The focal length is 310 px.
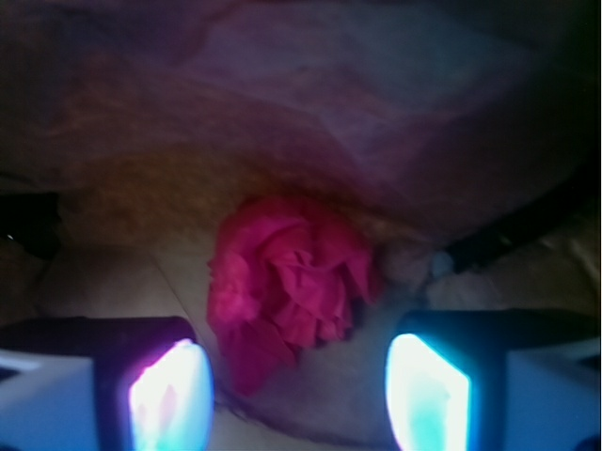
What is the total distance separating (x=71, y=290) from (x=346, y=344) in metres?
0.112

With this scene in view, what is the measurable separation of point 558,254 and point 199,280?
11.3cm

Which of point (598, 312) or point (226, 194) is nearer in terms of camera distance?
point (598, 312)

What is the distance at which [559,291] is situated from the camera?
6.3 centimetres

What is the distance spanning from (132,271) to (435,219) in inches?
4.54

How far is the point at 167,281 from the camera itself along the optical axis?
126 mm

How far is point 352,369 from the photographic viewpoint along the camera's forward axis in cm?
10.3

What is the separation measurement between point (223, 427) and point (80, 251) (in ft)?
0.302

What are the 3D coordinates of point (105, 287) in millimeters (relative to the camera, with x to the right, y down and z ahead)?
(-75, 24, 125)

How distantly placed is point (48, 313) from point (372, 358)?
129mm

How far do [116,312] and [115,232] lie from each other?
0.032m

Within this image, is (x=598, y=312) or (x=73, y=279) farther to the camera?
(x=73, y=279)

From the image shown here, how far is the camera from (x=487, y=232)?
76 millimetres

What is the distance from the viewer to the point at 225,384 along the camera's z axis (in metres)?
0.107

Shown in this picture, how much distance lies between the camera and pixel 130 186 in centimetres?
11.1

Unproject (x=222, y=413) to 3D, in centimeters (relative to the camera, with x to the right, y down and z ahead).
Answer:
(-2.2, 6.4, 10.5)

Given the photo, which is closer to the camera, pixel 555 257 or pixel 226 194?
pixel 555 257

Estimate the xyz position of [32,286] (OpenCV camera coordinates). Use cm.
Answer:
(-10.9, 2.4, 12.5)

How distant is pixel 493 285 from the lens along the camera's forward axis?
0.267 ft

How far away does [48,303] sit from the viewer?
0.123 metres

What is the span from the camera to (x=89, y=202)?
114mm
